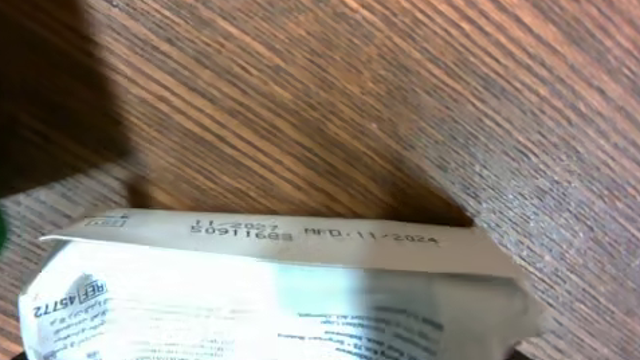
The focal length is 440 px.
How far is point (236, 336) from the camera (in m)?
0.070
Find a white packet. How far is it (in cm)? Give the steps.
Pixel: (195, 310)
Endpoints: (19, 309), (538, 313)
Span in the image = √((538 − 19)² + (313 − 309)²) = 519 px
True span ≈ 7.9 cm
Depth = focal length × true span / span in the image = 440 × 7.9 / 519 = 6.7 cm
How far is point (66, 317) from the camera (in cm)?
6.7
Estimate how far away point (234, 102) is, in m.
0.080
